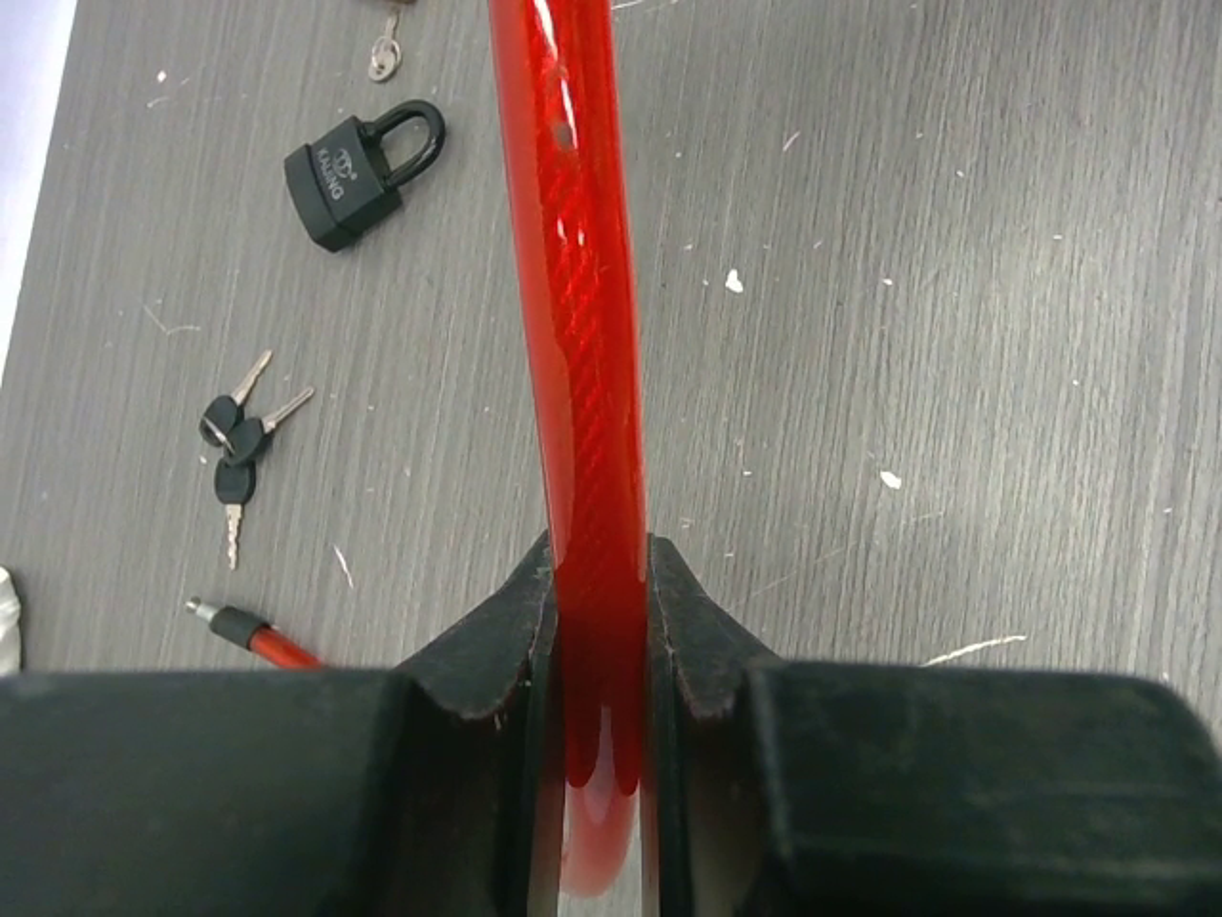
(1) please estimate depth for the black padlock at [340, 180]
Solution: Around 383 mm
(2) Measure the black padlock at [340, 180] for me, longest side.
Solution: Around 89 mm
(3) Teleop here, how wide is the black padlock at [340, 180] so I can set the jaws?
Solution: Around 52 mm
(4) How long would a straight line from the black padlock at [340, 180] to the key at [222, 415] be?
Solution: Around 150 mm
